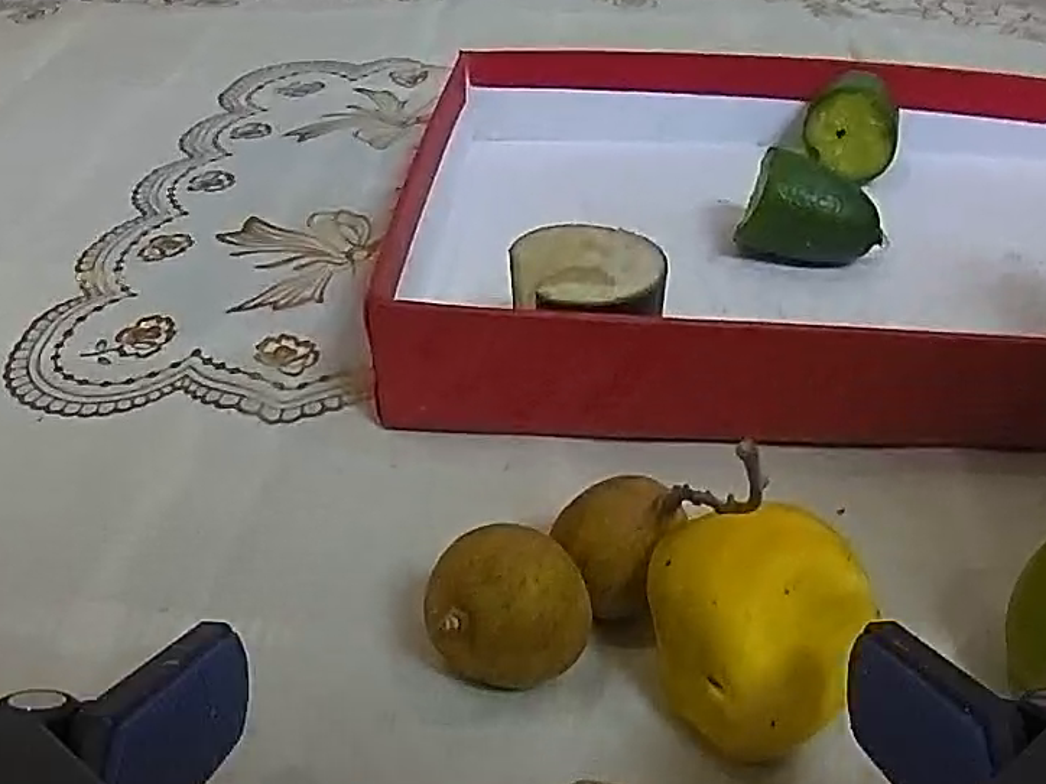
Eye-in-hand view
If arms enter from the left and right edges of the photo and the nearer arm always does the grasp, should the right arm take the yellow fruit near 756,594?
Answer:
Yes
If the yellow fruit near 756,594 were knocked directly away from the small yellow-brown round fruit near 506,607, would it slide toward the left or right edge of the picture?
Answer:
Right
